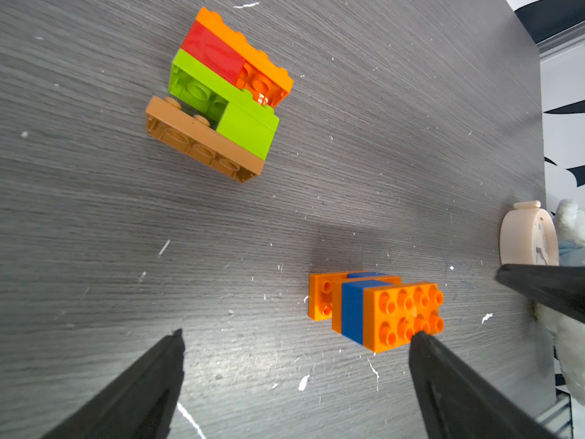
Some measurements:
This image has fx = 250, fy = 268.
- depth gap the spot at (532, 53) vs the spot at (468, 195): 217 mm.
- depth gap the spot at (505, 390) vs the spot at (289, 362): 182 mm.
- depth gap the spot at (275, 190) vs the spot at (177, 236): 37 mm.
